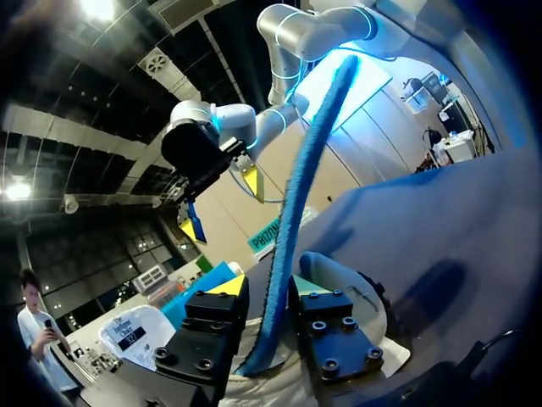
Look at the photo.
- I'd like the distance from the camera to point (124, 167).
1) 0.87m 2) 3.58m 3) 1.76m
- 2)
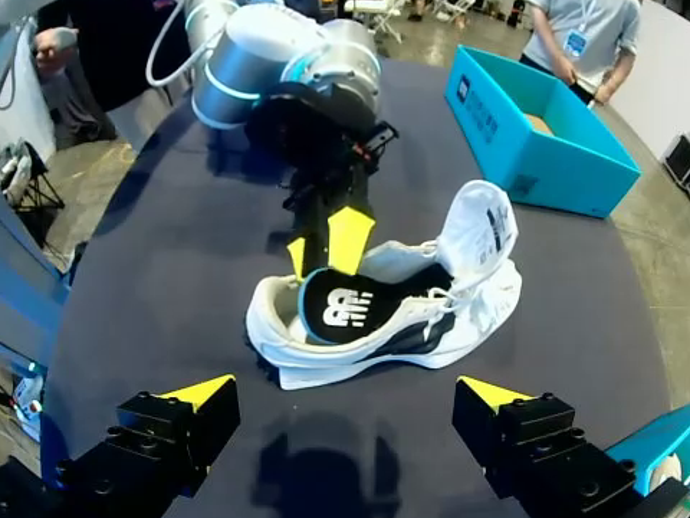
- I'd like the distance from the camera to the shoe near (444, 315).
1) 0.25m 2) 0.07m 3) 0.13m
- 1)
